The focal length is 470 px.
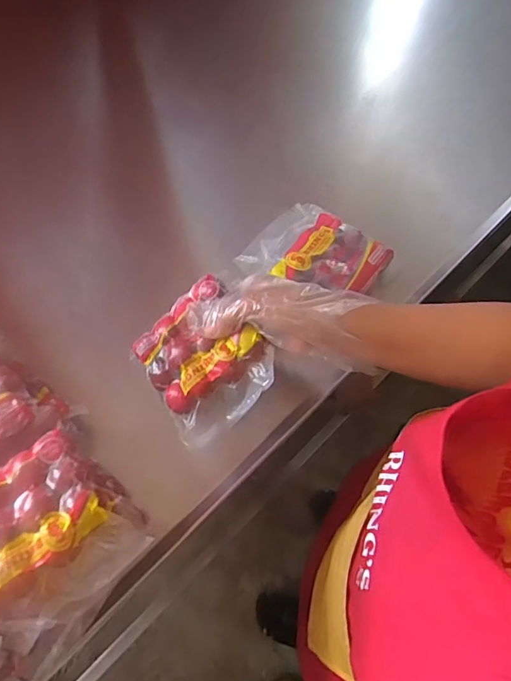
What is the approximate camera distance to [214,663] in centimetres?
108.4

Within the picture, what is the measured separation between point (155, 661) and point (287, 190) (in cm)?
146.0

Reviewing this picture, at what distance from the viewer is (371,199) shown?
1.59 meters

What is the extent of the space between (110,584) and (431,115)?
146.5 cm

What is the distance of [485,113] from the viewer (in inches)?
50.25

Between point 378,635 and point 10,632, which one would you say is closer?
point 378,635

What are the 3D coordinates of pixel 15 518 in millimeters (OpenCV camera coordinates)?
(-180, 133, 352)

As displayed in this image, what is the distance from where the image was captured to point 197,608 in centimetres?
112.6

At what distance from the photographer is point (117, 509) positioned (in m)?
0.40

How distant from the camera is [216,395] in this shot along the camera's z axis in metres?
0.47

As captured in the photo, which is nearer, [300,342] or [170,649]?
[300,342]

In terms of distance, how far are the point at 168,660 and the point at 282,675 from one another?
255 mm

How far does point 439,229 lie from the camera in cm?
169.0

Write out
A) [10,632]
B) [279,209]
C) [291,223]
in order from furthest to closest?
[279,209] → [291,223] → [10,632]

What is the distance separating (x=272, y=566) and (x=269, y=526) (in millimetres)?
92

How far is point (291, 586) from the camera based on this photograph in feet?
3.79

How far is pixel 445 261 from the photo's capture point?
175.1 cm

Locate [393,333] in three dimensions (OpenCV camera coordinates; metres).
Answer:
(0.120, -0.007, 0.417)

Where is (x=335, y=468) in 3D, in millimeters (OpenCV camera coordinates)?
(225, 358, 1344)

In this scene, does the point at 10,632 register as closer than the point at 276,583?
Yes

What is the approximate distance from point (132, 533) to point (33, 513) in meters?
0.08

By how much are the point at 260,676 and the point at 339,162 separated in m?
1.38

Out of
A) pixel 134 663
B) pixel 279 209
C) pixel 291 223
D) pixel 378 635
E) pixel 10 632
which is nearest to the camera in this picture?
pixel 378 635
